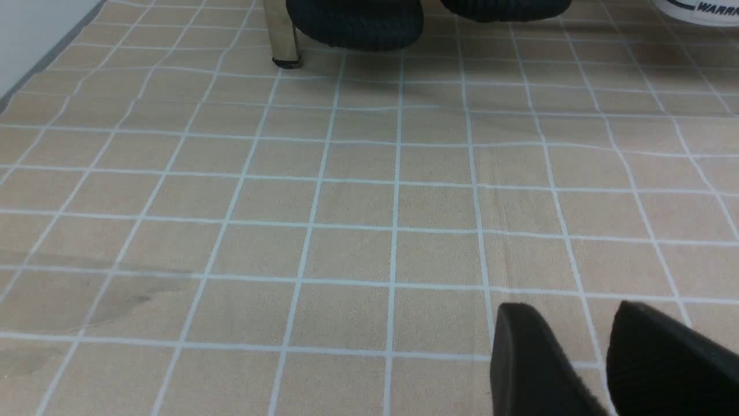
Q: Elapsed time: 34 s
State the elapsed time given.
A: 34 seconds
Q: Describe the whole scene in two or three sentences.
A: A beige surface covered in square tiles with pale grout lines fills most of the view. Along the top edge are two dark rounded objects, a metallic leg and part of a white container with printed text. Dark gripper fingers reach in from the bottom right.
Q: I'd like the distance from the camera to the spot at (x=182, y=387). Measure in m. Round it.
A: 0.23 m.
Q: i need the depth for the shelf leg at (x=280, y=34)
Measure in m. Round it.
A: 0.40 m.
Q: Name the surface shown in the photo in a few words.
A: A beige tiled surface
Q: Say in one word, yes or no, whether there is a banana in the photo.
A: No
